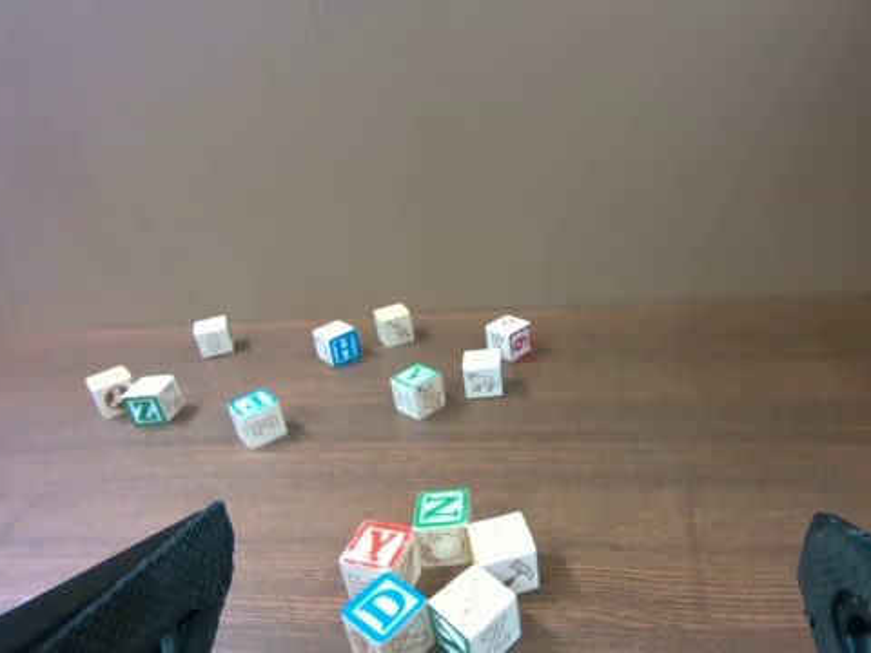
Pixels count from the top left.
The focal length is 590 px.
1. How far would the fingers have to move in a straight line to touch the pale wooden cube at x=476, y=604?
Around 200 millimeters
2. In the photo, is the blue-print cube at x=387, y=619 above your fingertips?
No
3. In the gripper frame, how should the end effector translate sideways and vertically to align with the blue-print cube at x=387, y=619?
60 millimeters left; 162 millimeters down
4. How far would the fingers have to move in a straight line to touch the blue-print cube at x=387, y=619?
Around 207 millimeters
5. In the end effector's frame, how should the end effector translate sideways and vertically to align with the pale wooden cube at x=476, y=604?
19 millimeters left; 158 millimeters down
